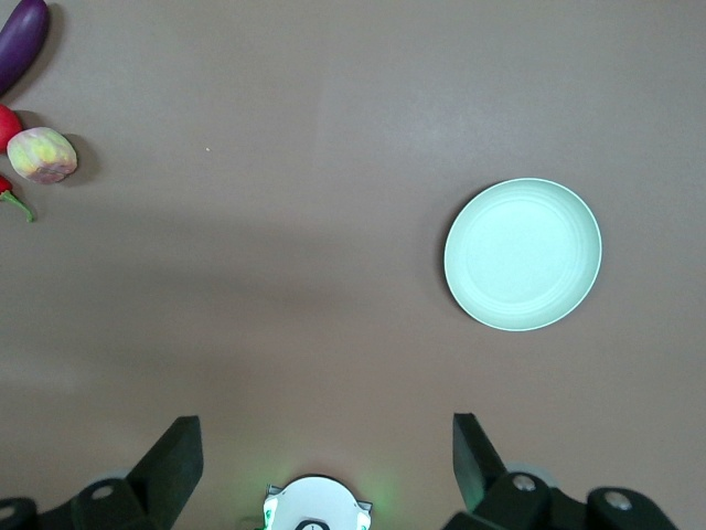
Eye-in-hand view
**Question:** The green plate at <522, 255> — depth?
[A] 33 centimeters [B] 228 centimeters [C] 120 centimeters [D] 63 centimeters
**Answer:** [D]

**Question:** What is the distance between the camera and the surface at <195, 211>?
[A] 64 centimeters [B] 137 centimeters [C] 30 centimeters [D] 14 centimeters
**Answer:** [A]

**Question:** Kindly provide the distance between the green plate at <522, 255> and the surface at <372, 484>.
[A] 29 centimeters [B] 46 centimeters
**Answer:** [B]

